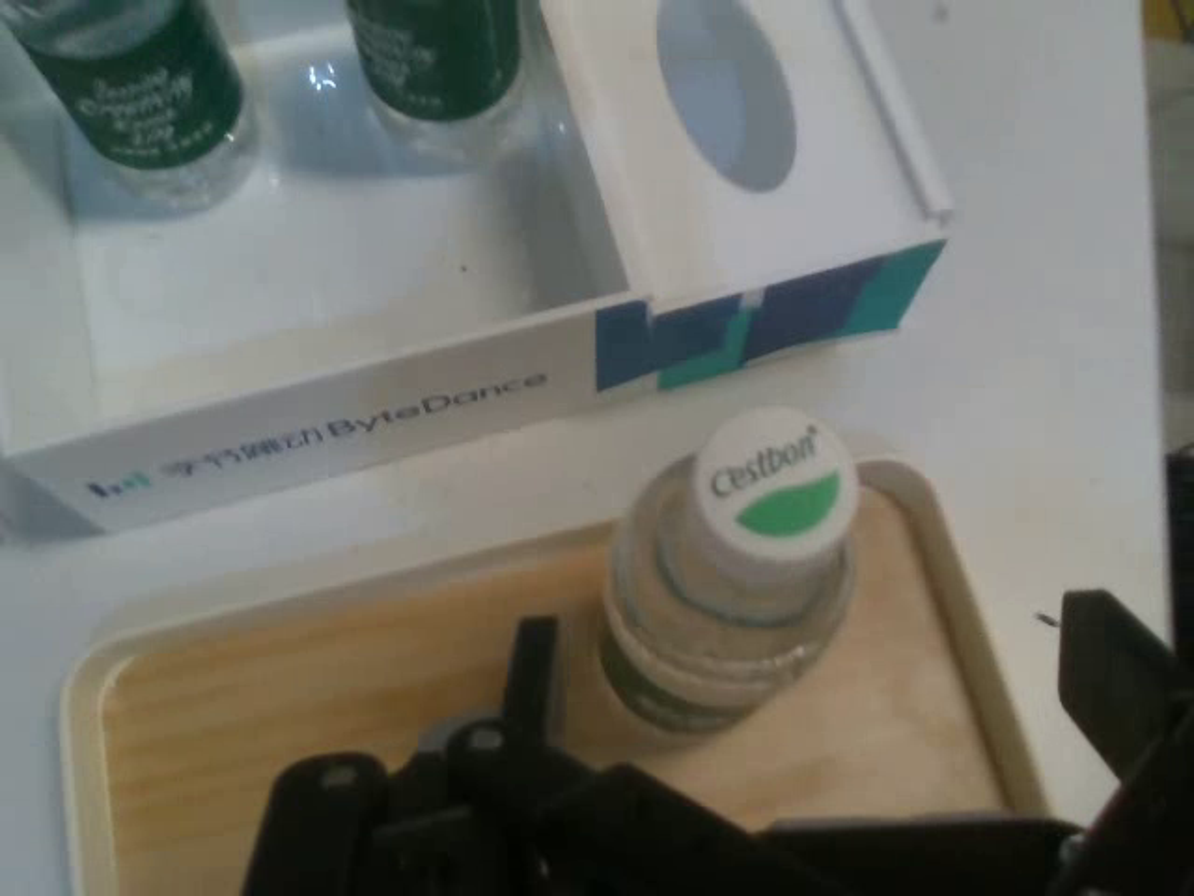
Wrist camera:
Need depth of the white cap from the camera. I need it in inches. 8.8 inches.
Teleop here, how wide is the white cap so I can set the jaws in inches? 1.3 inches.
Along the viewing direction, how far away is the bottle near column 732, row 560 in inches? 9.0 inches.
